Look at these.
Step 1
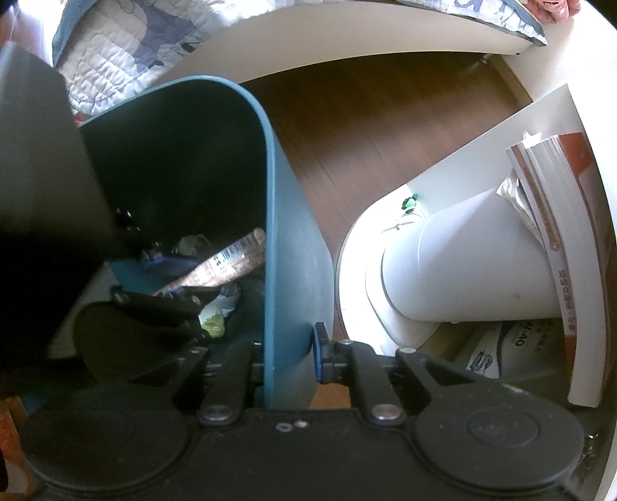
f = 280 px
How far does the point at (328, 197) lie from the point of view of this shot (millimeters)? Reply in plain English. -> The camera is 407 mm from the point at (328, 197).
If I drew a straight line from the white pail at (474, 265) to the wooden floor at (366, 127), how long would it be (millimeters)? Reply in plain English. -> Roughly 316 mm in a straight line.
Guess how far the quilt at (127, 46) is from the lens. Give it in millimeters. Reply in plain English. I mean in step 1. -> The depth is 127 mm.
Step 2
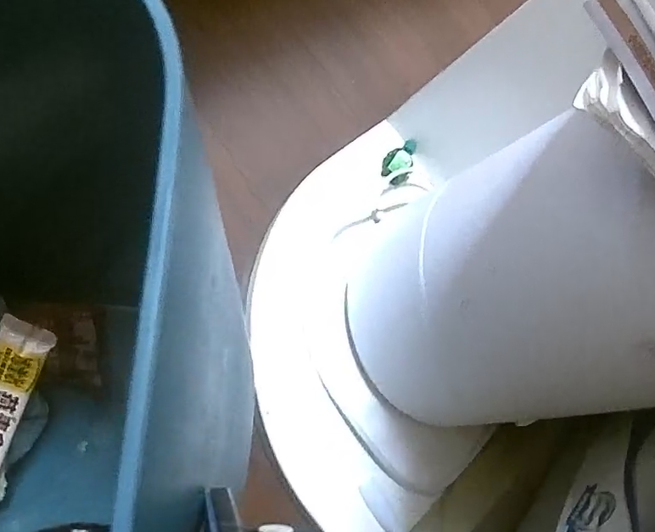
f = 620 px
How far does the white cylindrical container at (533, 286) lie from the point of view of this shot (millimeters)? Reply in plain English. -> Roughly 285 mm.
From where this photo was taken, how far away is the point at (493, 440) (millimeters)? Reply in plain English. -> The point at (493, 440) sits about 438 mm away.
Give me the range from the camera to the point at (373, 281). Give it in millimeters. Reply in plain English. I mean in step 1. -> Estimated at 402 mm.
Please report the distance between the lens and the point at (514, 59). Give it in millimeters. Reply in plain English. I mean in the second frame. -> I'd estimate 374 mm.
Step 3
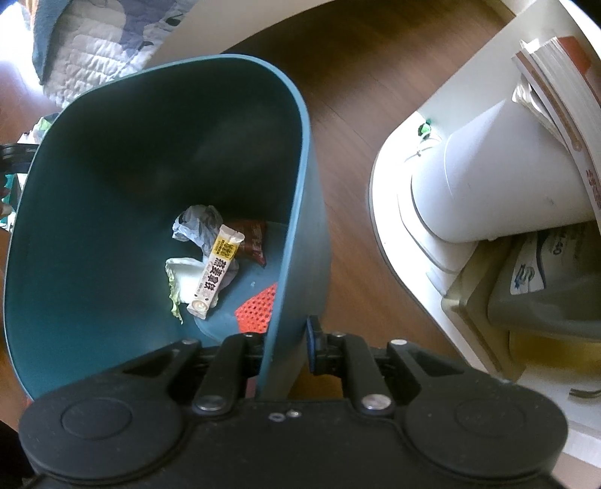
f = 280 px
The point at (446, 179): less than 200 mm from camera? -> Nope
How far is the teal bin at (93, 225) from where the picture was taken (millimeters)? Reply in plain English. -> Close to 191 mm.
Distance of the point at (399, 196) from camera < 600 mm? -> Yep
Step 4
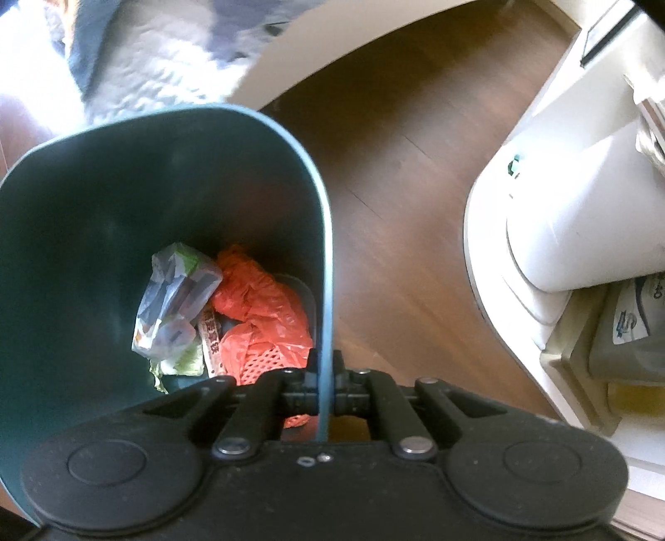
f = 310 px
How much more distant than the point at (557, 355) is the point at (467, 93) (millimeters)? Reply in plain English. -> 79 mm.
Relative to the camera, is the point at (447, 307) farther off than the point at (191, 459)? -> Yep
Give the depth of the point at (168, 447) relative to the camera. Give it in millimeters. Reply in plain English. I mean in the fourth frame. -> I'd estimate 53 mm.
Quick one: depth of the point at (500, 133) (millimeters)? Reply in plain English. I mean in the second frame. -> The camera is 400 mm from the point at (500, 133).
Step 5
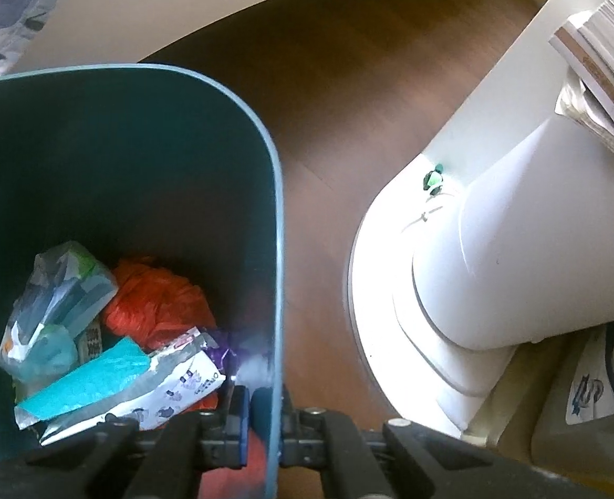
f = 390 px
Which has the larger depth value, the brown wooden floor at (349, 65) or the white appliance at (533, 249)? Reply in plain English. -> The brown wooden floor is further away.
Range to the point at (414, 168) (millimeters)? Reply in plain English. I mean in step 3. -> It's about 369 mm away.
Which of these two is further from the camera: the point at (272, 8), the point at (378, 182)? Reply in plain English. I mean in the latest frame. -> The point at (272, 8) is the farther one.
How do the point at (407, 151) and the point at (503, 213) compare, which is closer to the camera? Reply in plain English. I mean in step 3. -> The point at (503, 213) sits closer.
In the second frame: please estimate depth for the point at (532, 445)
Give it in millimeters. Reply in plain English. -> It's 405 mm away.
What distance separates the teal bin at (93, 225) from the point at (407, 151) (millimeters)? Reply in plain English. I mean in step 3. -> I get 408 mm.
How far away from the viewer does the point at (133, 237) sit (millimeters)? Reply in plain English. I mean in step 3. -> 232 mm or so.
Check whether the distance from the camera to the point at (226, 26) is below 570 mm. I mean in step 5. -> Yep
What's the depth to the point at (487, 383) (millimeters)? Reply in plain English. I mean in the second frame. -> 344 mm, roughly.
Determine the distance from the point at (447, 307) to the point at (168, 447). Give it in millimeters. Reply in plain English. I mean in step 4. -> Around 313 mm, point to point.
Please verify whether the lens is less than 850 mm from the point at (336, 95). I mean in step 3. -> Yep
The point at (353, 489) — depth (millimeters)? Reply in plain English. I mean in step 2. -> 385 mm or so.
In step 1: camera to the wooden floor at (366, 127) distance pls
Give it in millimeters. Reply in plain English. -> About 451 mm.
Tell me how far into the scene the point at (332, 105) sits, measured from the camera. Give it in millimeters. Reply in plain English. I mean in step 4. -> That's 331 mm.
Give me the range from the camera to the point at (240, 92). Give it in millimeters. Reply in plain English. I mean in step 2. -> Looks like 428 mm.
